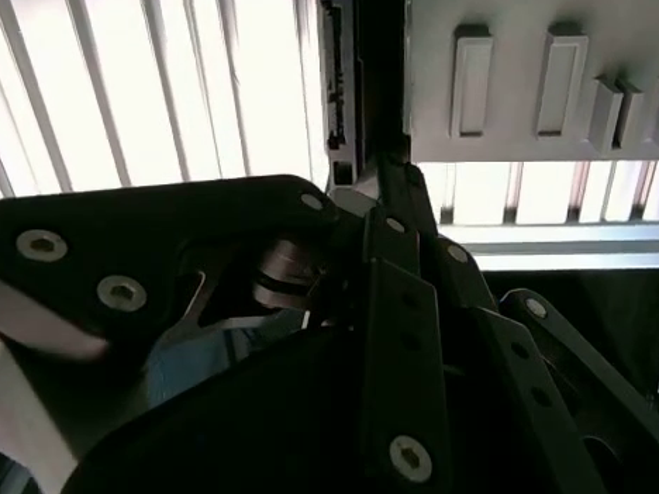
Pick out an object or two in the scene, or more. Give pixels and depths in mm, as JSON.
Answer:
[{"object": "disk", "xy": [363, 48], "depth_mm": 144}]

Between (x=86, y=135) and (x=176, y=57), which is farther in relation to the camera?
(x=86, y=135)

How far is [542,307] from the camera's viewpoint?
0.120 meters

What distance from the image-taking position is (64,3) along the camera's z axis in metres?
0.292

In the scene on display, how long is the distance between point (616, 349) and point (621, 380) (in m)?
1.114

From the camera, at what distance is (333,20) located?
142 mm

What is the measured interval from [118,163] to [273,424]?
30.9 cm

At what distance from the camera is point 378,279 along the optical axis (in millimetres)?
95

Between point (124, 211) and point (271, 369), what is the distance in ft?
0.115

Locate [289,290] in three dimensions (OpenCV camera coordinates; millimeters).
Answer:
(-8, 9, 112)

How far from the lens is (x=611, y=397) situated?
10.0 centimetres

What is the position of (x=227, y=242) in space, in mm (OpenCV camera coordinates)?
(-18, -1, 98)

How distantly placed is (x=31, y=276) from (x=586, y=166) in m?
0.320

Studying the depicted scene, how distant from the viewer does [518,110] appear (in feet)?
0.974

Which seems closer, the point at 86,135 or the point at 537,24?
the point at 537,24

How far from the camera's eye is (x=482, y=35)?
0.272m

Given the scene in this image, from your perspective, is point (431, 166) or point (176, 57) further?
point (431, 166)

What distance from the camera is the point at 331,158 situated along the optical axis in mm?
162
